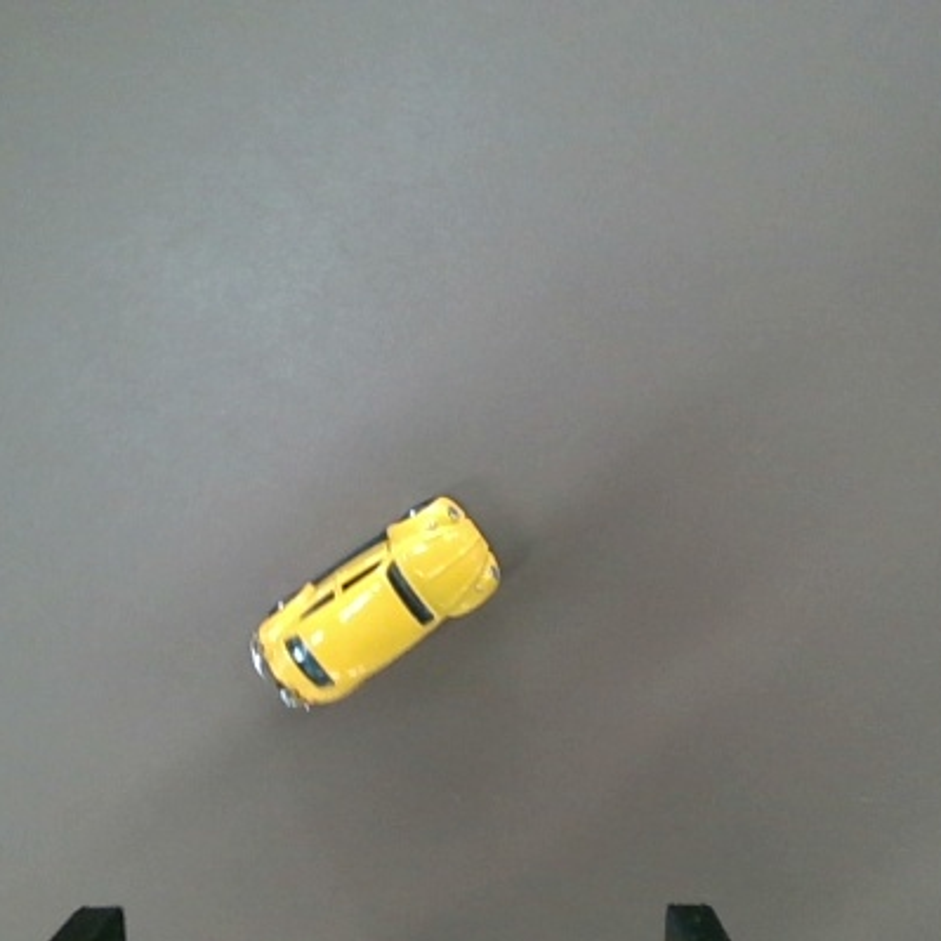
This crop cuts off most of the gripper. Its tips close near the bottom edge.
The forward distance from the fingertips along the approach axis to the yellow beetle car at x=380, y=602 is 8.3 in.
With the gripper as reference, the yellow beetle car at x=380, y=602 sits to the left.
